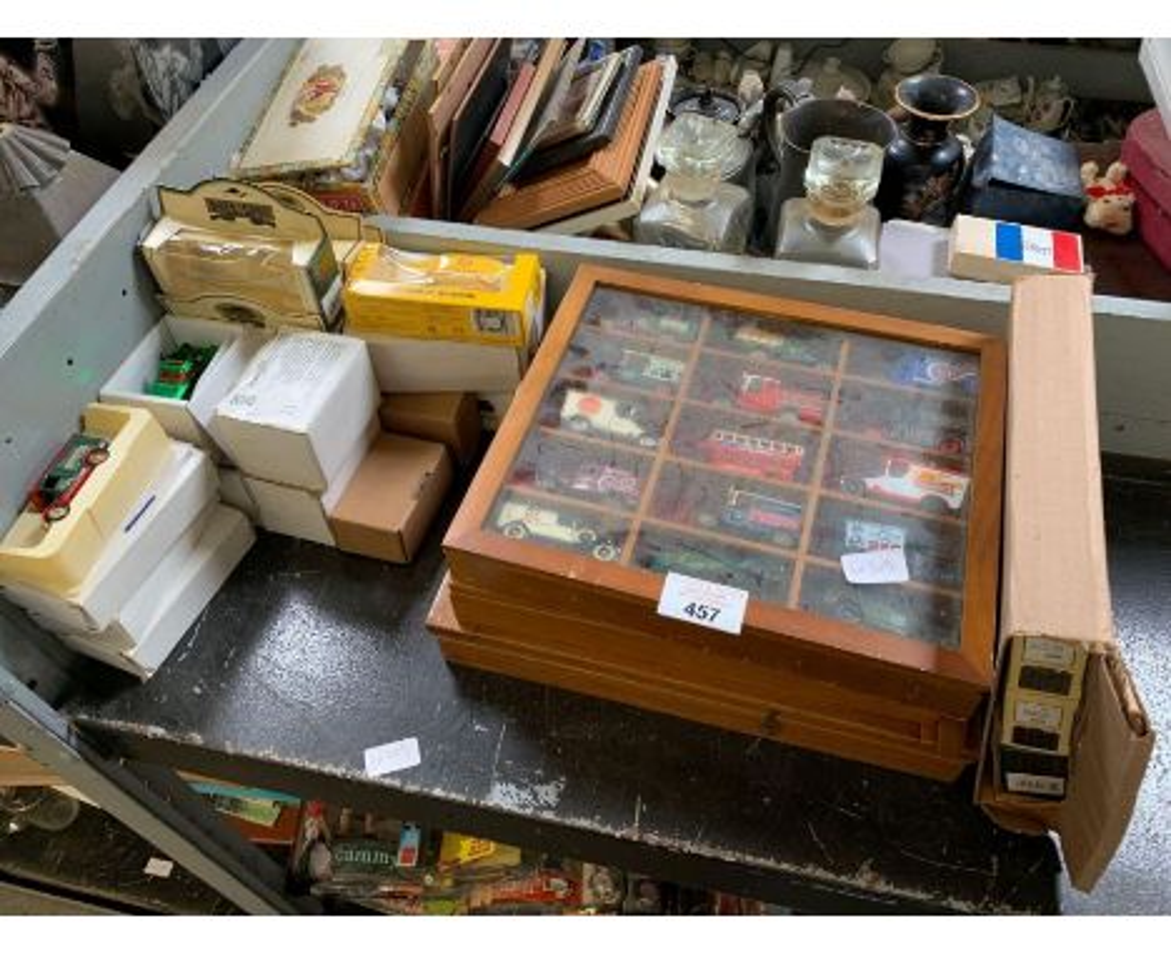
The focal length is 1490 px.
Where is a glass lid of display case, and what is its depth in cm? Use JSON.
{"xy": [754, 456], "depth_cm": 91.3}
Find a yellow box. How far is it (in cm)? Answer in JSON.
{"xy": [444, 296], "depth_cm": 96.7}
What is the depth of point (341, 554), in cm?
102.4
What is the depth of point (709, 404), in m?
0.940
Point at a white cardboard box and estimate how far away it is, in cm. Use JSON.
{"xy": [171, 594], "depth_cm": 96.6}
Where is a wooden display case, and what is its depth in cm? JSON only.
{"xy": [741, 514], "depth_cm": 88.7}
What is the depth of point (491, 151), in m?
1.089
